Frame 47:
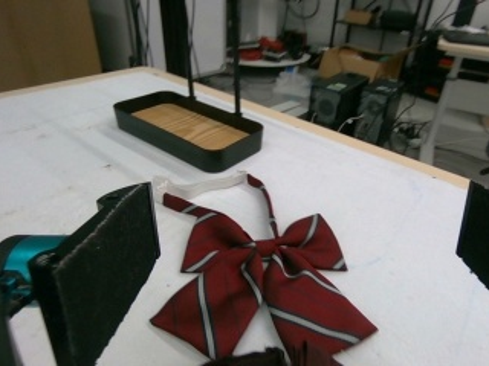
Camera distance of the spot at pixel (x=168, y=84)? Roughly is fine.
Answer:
~63 centimetres
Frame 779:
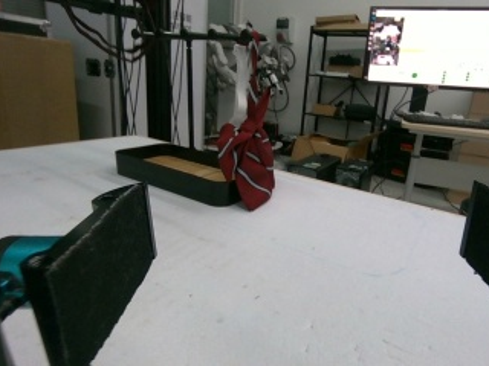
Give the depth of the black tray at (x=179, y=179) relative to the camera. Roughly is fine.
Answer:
~40 centimetres
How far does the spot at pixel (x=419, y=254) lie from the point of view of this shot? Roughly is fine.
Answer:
~29 centimetres
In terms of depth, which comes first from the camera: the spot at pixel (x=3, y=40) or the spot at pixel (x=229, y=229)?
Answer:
The spot at pixel (x=229, y=229)
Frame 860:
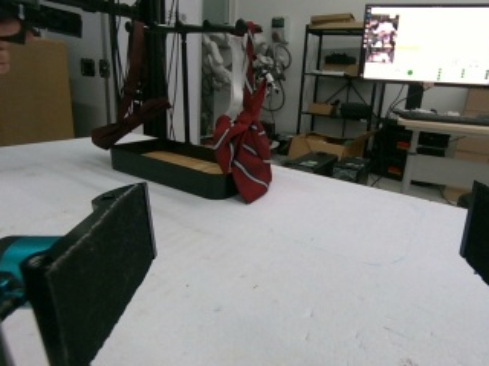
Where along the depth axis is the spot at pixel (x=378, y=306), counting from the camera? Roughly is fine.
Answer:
~20 centimetres
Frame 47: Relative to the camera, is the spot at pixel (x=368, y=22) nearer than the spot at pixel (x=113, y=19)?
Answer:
No
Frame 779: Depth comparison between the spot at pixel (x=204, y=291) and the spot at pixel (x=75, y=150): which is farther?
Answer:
The spot at pixel (x=75, y=150)
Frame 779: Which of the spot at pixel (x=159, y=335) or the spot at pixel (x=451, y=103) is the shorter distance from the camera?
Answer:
The spot at pixel (x=159, y=335)
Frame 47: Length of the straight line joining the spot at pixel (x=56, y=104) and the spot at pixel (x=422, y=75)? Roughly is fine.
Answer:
~263 centimetres
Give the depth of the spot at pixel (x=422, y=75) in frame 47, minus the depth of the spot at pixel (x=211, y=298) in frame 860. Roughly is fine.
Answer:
223 centimetres
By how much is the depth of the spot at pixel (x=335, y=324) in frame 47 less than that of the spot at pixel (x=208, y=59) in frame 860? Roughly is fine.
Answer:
265 centimetres
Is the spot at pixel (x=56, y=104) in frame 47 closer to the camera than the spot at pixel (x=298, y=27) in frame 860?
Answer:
Yes
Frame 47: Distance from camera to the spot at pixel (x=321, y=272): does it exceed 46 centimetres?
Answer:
No
